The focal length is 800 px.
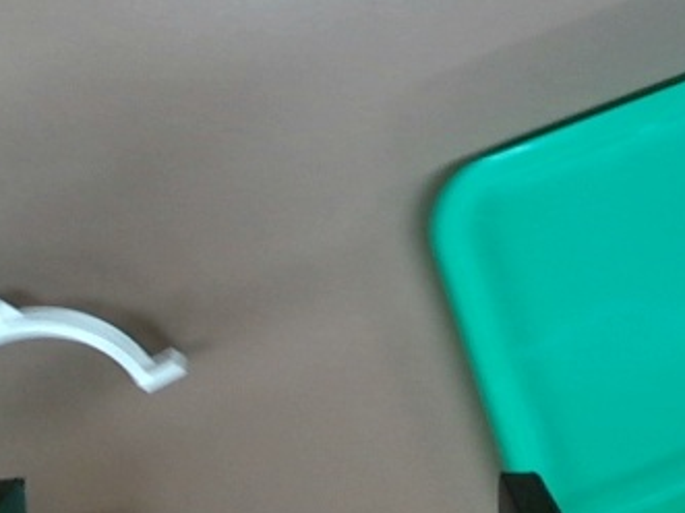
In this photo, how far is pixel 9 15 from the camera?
1.175 ft

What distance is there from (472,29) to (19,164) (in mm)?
231

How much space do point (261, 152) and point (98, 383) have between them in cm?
14.8

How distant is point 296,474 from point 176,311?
4.56 inches

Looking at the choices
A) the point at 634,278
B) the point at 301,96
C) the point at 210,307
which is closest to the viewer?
the point at 301,96

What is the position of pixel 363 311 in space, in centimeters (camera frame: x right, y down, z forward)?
(1.0, 2.8, 42.7)

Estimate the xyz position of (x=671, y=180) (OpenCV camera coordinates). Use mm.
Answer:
(175, -41, 428)

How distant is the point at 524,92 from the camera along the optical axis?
0.404 metres

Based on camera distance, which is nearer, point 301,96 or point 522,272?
point 301,96

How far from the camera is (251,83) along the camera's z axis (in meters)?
0.384

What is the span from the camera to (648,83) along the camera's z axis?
0.412 meters

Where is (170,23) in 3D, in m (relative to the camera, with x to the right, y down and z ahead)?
(-0.081, -0.110, 0.370)

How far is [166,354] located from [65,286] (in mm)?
62

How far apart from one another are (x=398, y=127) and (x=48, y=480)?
0.263m

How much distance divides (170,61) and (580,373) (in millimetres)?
278

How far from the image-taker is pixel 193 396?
0.428 m

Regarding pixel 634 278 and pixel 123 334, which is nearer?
pixel 123 334

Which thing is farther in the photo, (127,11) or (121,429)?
(121,429)

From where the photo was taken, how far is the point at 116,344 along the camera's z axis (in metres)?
0.396

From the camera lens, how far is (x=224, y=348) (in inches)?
16.62

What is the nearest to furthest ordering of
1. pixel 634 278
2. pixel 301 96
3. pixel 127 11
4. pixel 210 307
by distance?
1. pixel 127 11
2. pixel 301 96
3. pixel 210 307
4. pixel 634 278

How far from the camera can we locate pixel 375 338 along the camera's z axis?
0.433 metres

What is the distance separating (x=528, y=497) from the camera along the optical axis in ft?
0.458
